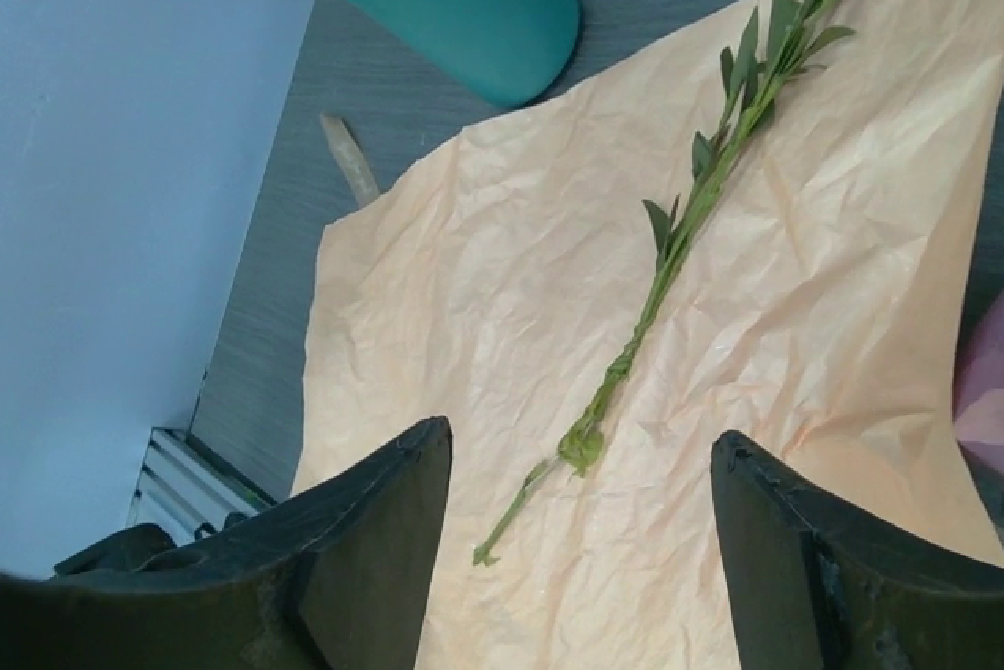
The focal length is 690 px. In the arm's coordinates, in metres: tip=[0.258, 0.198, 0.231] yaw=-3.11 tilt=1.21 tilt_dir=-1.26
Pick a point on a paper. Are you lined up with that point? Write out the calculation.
Paper: pixel (487, 271)
Where the gripper would land, going straight down: (855, 479)
Offset right in the image ≈ -0.231 m
Offset up in the image ≈ 0.147 m
Image right, in the arm's axes = (cos(yaw), sin(yaw)) = (cos(-3.11), sin(-3.11)) = (-1.000, -0.032)
Image up, in the arm's axes = (-sin(yaw), cos(yaw)) = (0.032, -1.000)
Move = offset right × image right + offset up × image up = -0.231 × (-1.000, -0.032) + 0.147 × (0.032, -1.000) = (0.236, -0.140) m
Goal = tip + move = (0.258, 0.198) + (0.236, -0.140) = (0.494, 0.058) m
Length of the move = √(0.236² + (-0.140)²) = 0.274 m
Lined up (within 0.02 m)? 0.274 ≥ 0.02, so no
